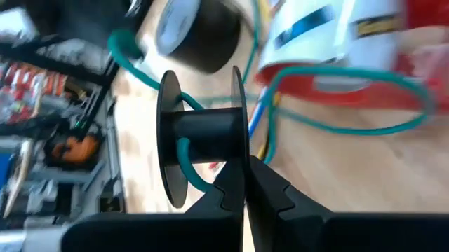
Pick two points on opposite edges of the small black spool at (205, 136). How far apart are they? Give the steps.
Real span ≈ 3.8 cm
Endpoints: (157, 140), (248, 134)
Apparent span = √((248 − 157)² + (140 − 134)²) = 91 px
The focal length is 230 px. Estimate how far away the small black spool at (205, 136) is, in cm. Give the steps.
Depth = focal length × real span / apparent span = 230 × 3.8 / 91 = 9.6 cm
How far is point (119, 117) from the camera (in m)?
0.59
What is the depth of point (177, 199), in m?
0.11
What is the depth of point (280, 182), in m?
0.07
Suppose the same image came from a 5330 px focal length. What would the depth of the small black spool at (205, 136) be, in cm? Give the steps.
Depth = focal length × real span / apparent span = 5330 × 3.8 / 91 = 222.6 cm
